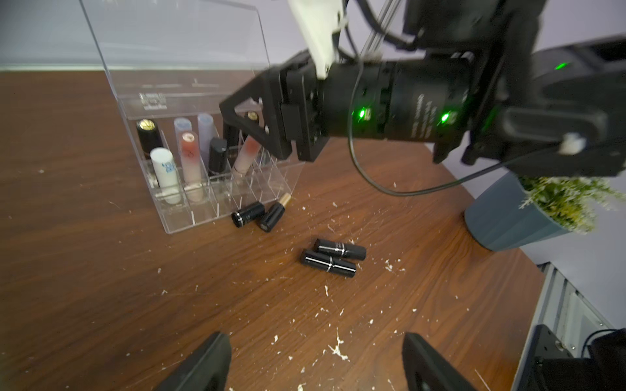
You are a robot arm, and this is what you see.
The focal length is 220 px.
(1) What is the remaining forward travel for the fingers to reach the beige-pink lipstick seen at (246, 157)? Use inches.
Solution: 7.3in
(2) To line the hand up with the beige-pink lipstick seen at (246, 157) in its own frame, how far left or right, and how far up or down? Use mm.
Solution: left 76mm, up 28mm
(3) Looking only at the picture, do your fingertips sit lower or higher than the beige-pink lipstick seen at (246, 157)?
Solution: lower
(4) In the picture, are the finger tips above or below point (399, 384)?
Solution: above
